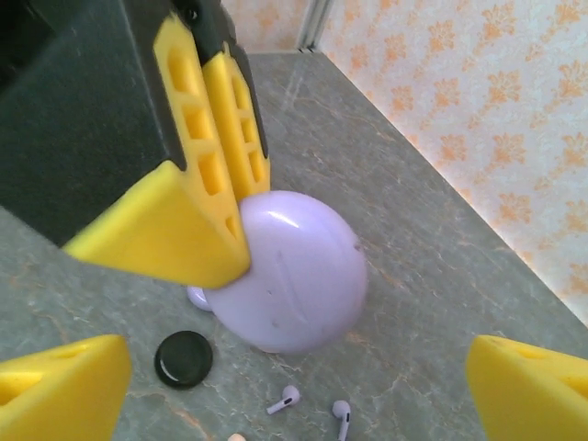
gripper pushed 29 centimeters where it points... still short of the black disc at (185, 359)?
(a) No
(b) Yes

(a)

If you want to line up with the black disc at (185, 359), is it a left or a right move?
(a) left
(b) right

(a)

